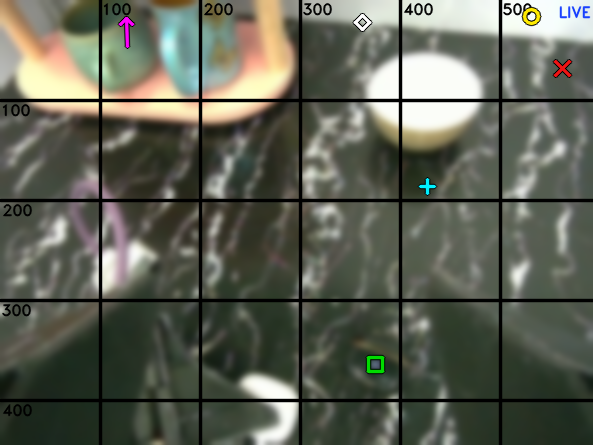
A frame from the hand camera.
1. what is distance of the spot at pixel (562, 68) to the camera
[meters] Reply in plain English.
The spot at pixel (562, 68) sits about 0.561 m away.
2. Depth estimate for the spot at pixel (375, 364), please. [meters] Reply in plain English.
Looks like 0.377 m.
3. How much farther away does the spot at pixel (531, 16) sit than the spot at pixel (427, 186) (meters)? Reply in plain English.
Depth difference is 0.086 m.
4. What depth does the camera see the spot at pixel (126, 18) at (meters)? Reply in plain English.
0.532 m.
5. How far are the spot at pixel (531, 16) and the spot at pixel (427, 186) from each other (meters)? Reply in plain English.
0.280 m or so.
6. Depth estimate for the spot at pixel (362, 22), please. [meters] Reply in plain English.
0.656 m, roughly.
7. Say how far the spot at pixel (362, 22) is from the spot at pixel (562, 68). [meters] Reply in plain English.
Best guess: 0.264 m.
